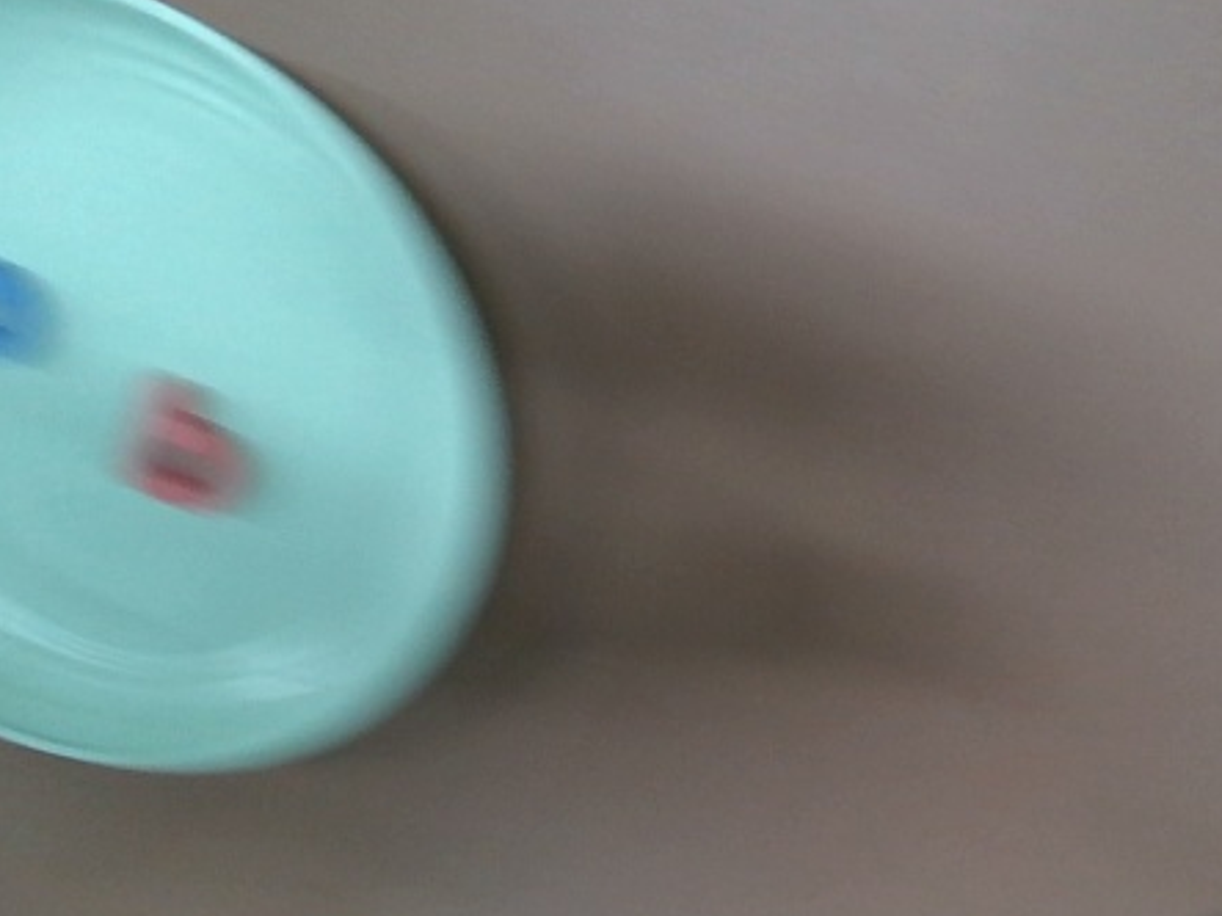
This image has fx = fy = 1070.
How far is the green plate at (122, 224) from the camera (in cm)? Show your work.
True size ~ 18.7 cm
Edge pixels: (184, 17), (184, 768)
Size in the image = 768 - 17 = 751 px
Distance from the camera = focal length * true size / size in the image = 1070 * 18.7 / 751 = 26.6 cm
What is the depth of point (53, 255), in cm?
25.9
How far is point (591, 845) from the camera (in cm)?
33.3
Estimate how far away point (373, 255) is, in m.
0.25
